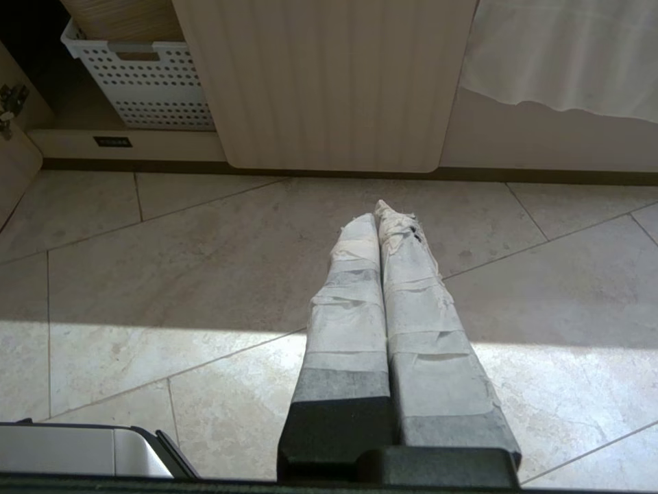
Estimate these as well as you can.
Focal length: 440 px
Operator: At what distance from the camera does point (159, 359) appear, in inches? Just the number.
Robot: 29.6
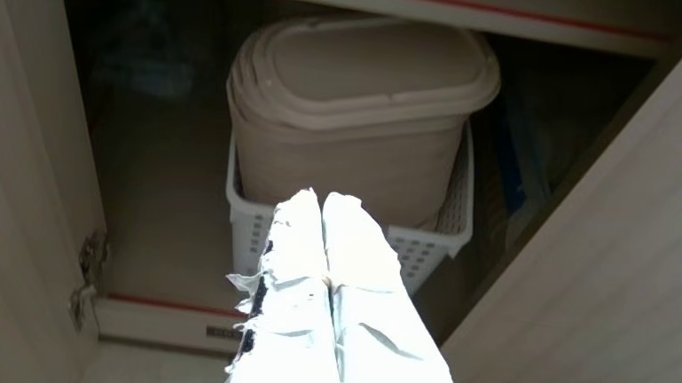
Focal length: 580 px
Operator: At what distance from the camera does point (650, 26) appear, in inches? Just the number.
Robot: 19.5
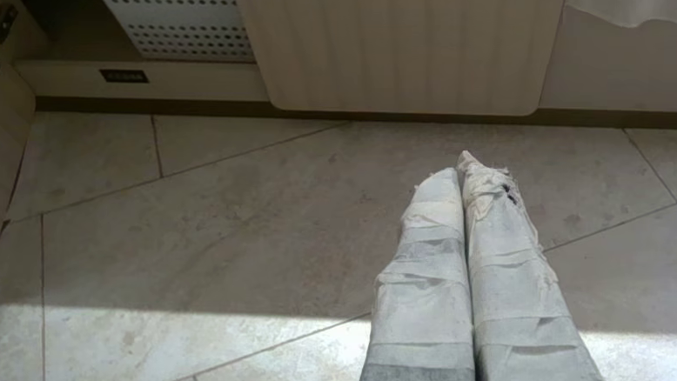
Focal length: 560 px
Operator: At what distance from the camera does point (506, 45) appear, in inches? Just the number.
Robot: 29.1
